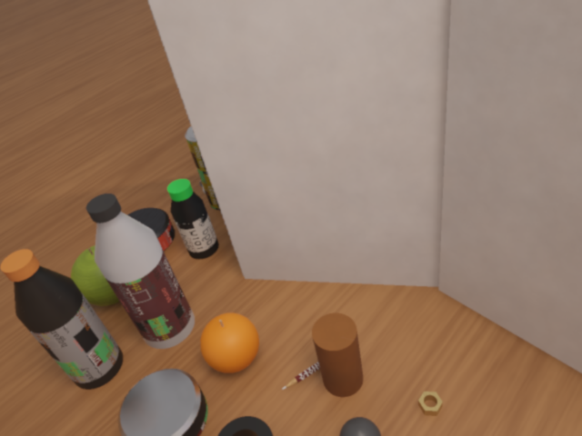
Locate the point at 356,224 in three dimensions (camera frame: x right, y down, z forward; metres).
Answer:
(0.072, 0.007, 0.540)

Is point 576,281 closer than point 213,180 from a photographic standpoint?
Yes

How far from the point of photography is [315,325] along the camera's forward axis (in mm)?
468

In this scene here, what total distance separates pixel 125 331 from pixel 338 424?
29.3 cm

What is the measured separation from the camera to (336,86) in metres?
0.433

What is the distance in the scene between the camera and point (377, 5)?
14.97 inches

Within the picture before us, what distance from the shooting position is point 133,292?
513mm

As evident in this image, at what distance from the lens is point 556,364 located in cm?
48.7

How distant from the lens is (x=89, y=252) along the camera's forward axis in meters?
0.621

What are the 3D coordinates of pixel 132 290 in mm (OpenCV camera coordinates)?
(-166, 76, 511)

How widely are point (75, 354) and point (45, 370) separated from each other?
0.108 metres

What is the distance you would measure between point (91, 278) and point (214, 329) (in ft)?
0.618

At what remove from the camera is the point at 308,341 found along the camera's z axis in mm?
555

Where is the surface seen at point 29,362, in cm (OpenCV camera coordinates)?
(-32.1, 17.8, 59.9)

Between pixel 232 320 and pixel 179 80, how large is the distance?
0.250 metres

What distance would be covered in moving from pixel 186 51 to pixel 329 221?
23.0cm

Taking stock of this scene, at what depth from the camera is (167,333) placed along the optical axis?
0.566 metres

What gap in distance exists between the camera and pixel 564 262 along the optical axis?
416mm

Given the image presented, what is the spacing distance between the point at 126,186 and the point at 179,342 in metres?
0.374
